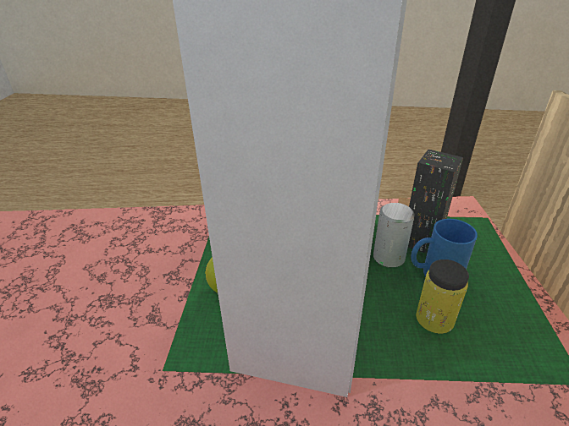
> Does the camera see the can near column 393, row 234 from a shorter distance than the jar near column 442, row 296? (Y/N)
N
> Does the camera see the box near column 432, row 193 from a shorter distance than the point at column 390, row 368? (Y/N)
N
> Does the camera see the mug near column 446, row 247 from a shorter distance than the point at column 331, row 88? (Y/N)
N
